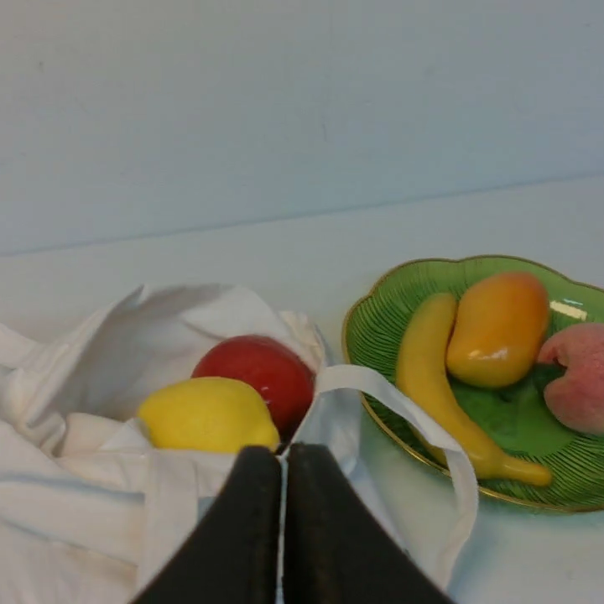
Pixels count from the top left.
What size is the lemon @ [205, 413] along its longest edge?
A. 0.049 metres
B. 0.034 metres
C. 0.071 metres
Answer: C. 0.071 metres
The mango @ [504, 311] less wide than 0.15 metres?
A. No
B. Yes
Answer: B. Yes
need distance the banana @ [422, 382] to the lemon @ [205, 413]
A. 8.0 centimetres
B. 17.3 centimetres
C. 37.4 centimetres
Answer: B. 17.3 centimetres
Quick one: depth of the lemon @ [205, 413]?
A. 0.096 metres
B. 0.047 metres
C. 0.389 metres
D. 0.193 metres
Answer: C. 0.389 metres
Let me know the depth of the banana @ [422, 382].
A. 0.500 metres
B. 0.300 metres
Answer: A. 0.500 metres
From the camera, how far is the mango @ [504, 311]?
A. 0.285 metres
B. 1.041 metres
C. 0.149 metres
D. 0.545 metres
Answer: D. 0.545 metres
